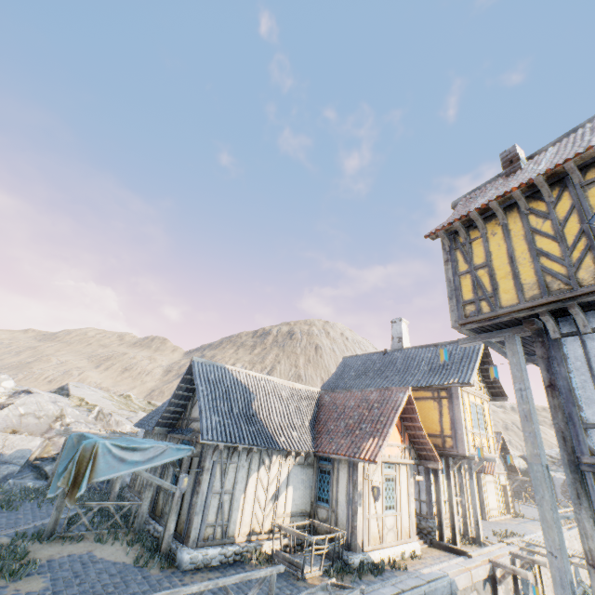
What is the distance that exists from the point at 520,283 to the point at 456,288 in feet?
5.04

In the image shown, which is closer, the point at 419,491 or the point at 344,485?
the point at 344,485

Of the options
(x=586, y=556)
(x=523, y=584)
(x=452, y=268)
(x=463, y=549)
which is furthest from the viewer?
(x=523, y=584)

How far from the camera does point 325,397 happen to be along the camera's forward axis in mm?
16234

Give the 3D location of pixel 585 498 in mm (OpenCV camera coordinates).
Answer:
(5361, 3750, 5543)

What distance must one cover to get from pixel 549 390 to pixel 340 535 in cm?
817

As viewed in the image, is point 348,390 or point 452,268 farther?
point 348,390

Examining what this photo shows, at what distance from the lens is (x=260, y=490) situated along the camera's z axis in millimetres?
11148

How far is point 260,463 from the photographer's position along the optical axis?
37.3 feet

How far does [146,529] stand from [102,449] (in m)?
4.50

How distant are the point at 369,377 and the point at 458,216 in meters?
13.0

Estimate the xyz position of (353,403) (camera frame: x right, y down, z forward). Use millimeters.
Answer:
(2712, 5132, 14344)

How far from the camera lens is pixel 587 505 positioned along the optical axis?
550cm

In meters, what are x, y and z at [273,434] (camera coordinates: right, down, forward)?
(-0.96, 5.54, 12.02)

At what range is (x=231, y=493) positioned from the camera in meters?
10.4

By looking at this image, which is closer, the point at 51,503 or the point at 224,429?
the point at 224,429

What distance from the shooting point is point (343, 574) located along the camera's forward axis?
9.65 m

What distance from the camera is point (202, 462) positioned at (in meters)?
10.3

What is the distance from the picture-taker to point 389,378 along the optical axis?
1809cm

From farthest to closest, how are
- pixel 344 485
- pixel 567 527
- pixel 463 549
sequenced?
pixel 567 527, pixel 463 549, pixel 344 485

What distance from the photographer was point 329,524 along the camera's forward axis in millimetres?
11422

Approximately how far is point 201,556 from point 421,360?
564 inches

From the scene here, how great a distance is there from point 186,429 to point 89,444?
4.21 meters
